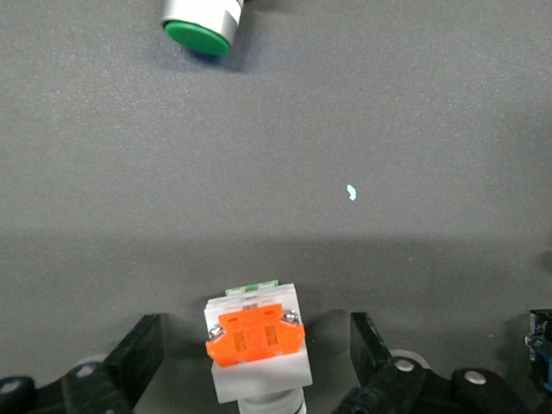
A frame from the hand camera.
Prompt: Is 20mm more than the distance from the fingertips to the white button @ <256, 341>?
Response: No

